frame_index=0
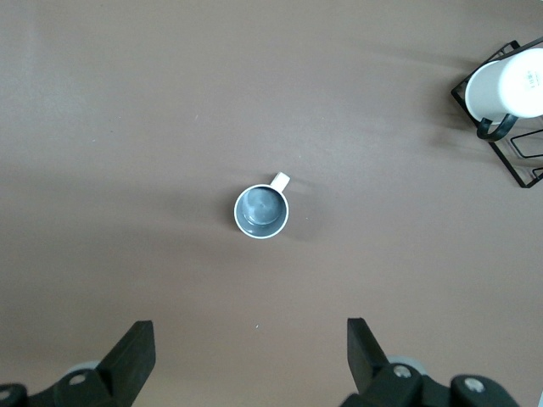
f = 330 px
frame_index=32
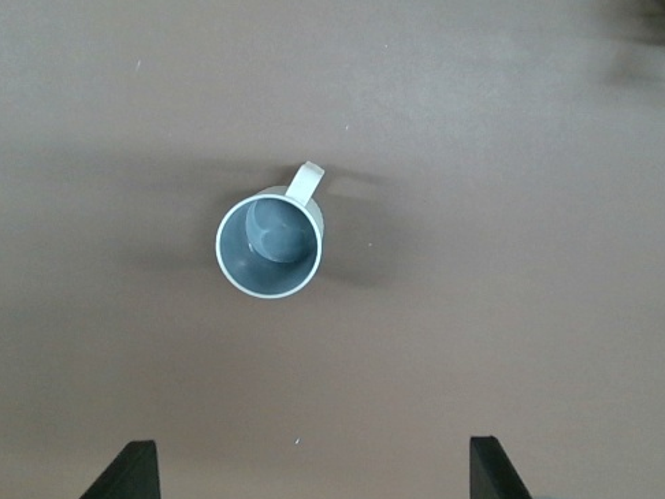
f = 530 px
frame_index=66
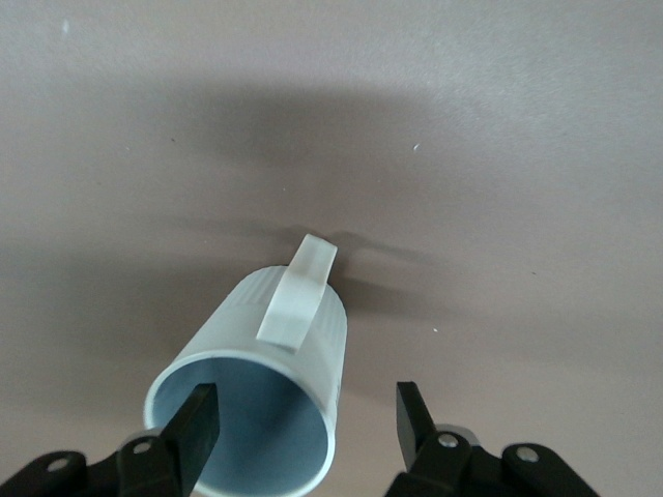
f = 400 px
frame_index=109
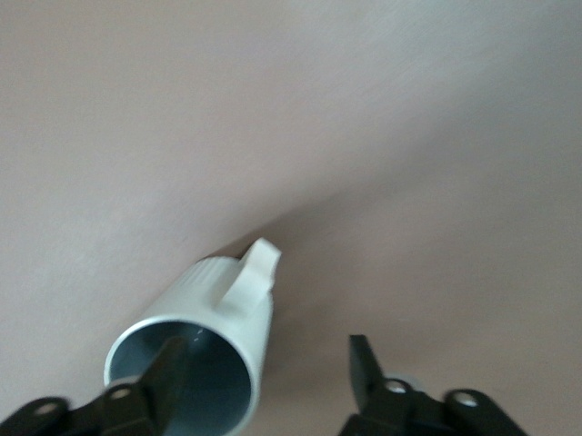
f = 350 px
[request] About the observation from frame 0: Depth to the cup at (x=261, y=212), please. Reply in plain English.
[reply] Depth: 57.4 cm.
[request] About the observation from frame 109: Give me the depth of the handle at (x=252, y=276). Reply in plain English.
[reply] 18.1 cm, roughly.
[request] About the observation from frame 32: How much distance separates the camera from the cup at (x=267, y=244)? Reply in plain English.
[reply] About 49.3 cm from the camera.
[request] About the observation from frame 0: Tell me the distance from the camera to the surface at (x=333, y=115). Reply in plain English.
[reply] The camera is 56.5 cm from the surface at (x=333, y=115).
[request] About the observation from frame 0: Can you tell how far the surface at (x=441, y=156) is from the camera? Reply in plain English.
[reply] The camera is 57.3 cm from the surface at (x=441, y=156).
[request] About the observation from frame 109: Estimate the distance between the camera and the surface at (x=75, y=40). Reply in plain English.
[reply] The depth is 22.9 cm.
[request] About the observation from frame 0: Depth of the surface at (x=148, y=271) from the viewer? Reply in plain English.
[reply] I'd estimate 59.4 cm.
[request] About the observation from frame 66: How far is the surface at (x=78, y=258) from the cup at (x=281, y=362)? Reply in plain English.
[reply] Close to 19.0 cm.
